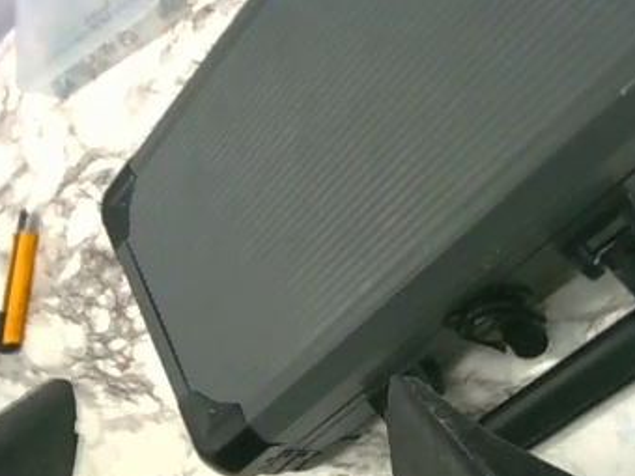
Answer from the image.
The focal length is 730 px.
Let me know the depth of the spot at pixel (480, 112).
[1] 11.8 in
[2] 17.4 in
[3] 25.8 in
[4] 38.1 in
[1]
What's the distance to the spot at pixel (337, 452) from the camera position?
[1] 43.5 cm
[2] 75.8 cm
[1]
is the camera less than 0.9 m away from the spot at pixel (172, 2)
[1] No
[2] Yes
[2]
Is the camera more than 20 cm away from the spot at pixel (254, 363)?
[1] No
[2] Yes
[2]
